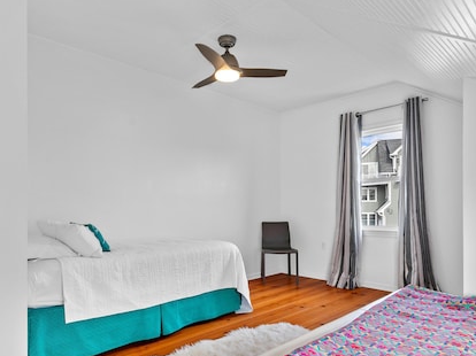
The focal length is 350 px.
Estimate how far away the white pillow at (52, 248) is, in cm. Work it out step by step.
Opposite edges: (27, 257), (77, 255)
Actual size ≈ 36.2 cm
Size in the image = √((77 - 27)² + (257 - 255)²) = 50 px
Distance from the camera = focal length · actual size / size in the image = 350 · 36.2 / 50 = 253.4 cm
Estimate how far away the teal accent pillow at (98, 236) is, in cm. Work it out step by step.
Opposite edges: (88, 223), (109, 251)
Actual size ≈ 30.1 cm
Size in the image = √((109 - 88)² + (251 - 223)²) = 35 px
Distance from the camera = focal length · actual size / size in the image = 350 · 30.1 / 35 = 301.0 cm
